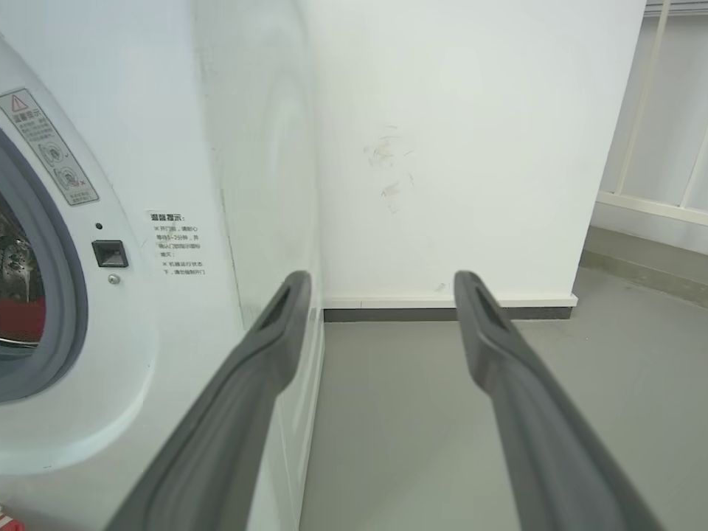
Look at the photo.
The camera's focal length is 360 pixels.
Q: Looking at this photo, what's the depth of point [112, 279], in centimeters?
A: 29.1 cm
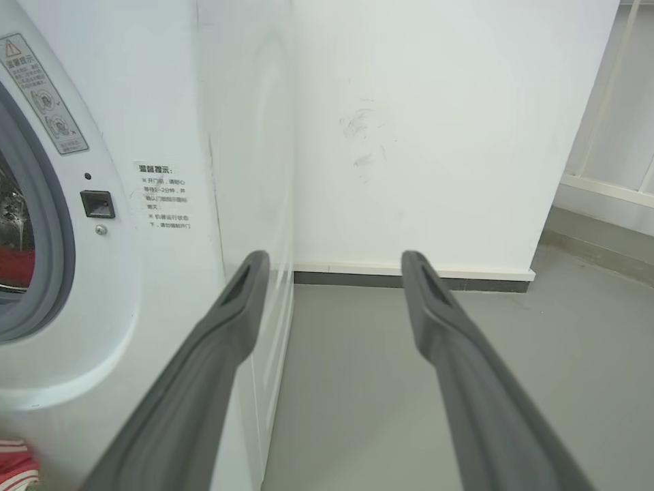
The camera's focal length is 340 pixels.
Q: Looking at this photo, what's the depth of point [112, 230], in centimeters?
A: 26.7 cm
